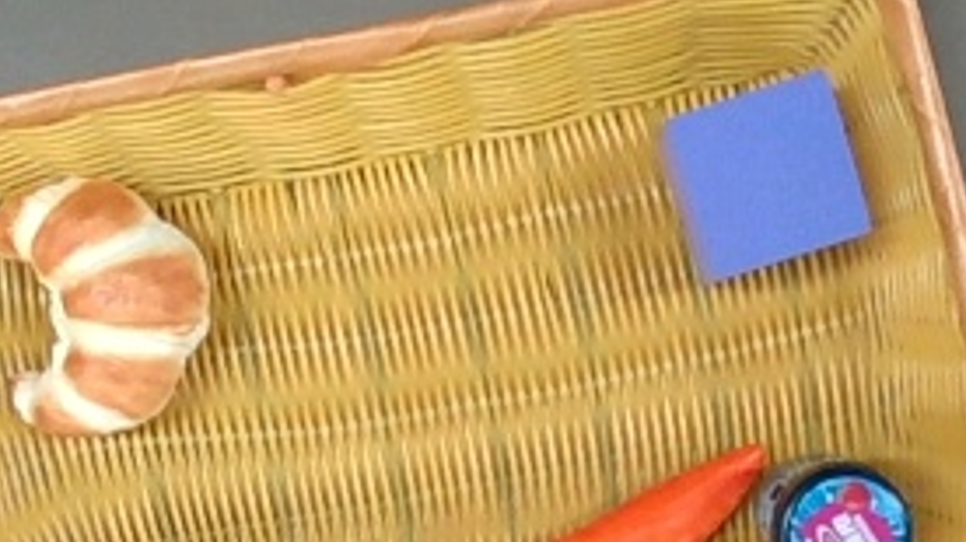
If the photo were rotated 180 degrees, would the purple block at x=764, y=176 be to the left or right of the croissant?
Left.

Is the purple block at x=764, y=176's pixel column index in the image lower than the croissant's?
No.

